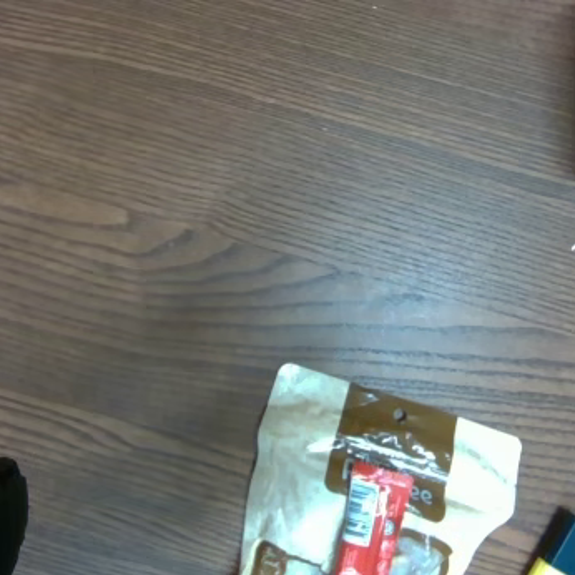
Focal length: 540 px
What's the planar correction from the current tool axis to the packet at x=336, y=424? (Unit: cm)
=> Right 1.8 centimeters / down 13.8 centimeters.
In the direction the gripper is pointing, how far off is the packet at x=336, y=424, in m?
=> 0.189 meters.
